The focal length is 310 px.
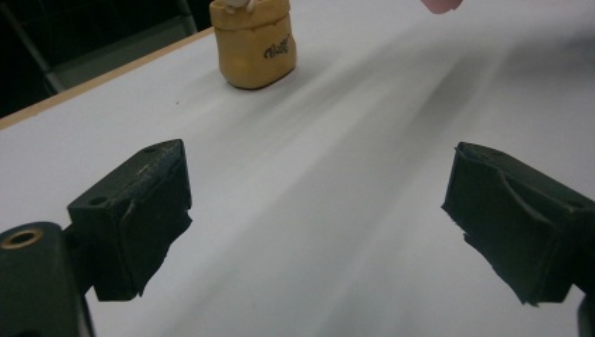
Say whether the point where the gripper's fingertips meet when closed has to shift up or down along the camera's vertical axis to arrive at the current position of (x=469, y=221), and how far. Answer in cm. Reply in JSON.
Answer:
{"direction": "down", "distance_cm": 2.0}

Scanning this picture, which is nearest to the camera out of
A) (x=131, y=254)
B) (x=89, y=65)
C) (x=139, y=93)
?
(x=131, y=254)

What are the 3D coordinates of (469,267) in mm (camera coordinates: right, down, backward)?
(82, 47, -145)

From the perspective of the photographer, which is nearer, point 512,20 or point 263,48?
point 263,48

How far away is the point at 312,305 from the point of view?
0.142 m

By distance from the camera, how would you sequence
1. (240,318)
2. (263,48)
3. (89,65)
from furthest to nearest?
1. (89,65)
2. (263,48)
3. (240,318)

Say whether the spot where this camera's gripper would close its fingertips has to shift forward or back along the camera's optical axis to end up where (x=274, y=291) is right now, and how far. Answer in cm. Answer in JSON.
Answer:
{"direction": "forward", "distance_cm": 4.2}

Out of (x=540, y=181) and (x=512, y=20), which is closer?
(x=540, y=181)

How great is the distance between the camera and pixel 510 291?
0.442ft

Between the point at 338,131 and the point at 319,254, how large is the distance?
0.369 ft

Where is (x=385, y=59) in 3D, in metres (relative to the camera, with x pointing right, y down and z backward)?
(0.094, -0.118, -0.328)

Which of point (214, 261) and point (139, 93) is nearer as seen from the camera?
point (214, 261)

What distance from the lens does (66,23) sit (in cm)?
136.7

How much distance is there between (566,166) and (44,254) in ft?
0.812

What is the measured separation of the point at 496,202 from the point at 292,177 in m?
0.142

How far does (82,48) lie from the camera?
1.440 metres

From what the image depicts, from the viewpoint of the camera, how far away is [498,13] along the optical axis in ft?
1.256

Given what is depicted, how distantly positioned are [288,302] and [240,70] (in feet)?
0.750

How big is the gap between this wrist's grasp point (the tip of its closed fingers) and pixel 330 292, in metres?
0.075

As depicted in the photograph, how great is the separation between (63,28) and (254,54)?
5.157 ft

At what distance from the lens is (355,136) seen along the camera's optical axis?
0.765ft

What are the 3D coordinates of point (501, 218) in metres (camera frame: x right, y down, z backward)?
(0.051, 0.012, -0.076)

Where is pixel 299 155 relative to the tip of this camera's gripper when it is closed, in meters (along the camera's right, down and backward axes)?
(-0.003, -0.005, -0.118)

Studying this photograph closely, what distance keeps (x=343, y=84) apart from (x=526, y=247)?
250 mm

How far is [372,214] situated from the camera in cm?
17.7

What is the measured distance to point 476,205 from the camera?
84 millimetres

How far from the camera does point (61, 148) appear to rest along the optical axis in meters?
0.282
